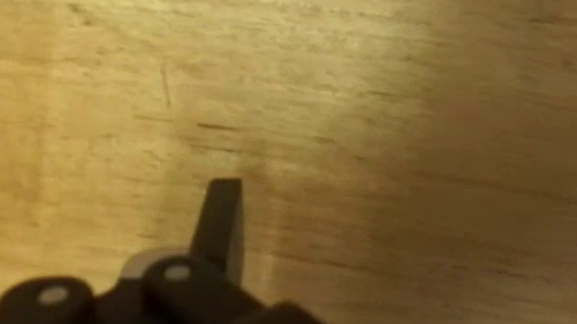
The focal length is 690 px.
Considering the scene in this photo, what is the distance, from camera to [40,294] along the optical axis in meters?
0.11

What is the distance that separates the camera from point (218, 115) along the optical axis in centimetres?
20.1

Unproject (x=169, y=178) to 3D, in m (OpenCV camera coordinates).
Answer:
(-0.035, 0.005, 0.204)

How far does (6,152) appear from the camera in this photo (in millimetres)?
208

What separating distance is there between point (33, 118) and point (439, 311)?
131 millimetres

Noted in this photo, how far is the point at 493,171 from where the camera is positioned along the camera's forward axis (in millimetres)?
196

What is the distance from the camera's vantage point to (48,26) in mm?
202

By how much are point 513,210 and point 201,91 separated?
9.5 cm

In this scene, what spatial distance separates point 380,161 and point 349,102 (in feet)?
0.06

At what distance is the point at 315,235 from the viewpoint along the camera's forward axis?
203mm

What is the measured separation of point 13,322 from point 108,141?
0.11 metres

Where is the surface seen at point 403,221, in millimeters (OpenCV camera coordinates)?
(33, 17, 200)

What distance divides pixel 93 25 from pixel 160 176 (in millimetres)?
48

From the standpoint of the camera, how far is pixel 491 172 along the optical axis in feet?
0.64

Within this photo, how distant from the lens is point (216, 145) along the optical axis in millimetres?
202

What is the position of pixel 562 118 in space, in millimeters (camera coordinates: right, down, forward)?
(76, -12, 192)

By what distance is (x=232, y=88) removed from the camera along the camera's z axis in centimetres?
19.9

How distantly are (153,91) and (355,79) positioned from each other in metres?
0.06
